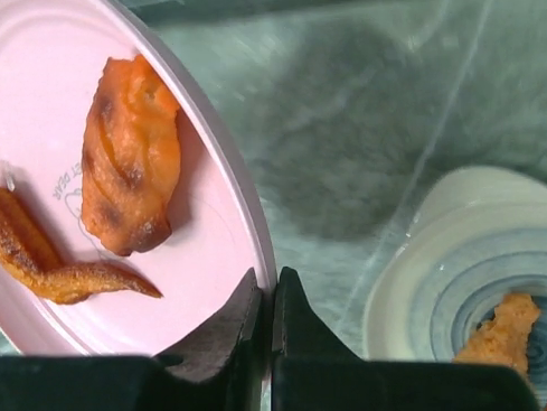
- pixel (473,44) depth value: 22 centimeters
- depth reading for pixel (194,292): 17 centimeters
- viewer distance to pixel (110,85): 14 centimeters
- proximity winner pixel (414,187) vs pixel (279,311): pixel (279,311)
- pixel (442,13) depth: 22 centimeters
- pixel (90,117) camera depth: 15 centimeters
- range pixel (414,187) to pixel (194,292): 15 centimeters
